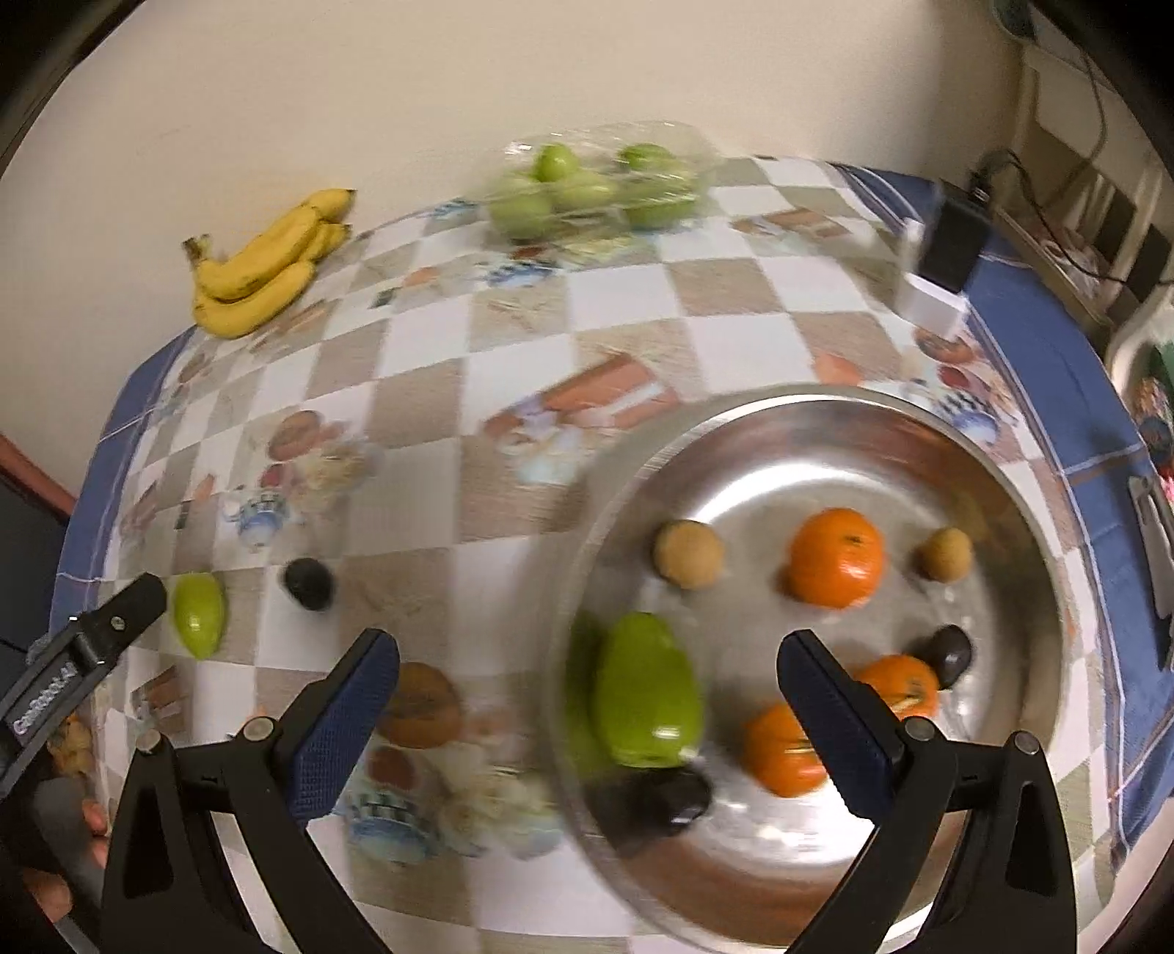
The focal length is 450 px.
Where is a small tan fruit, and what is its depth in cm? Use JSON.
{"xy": [687, 555], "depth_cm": 16.9}
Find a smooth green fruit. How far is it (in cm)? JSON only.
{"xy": [646, 707], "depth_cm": 13.6}
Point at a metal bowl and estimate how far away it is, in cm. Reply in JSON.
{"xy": [748, 875], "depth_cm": 12.2}
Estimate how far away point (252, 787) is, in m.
0.045
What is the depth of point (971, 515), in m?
0.156
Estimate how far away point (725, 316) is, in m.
0.243
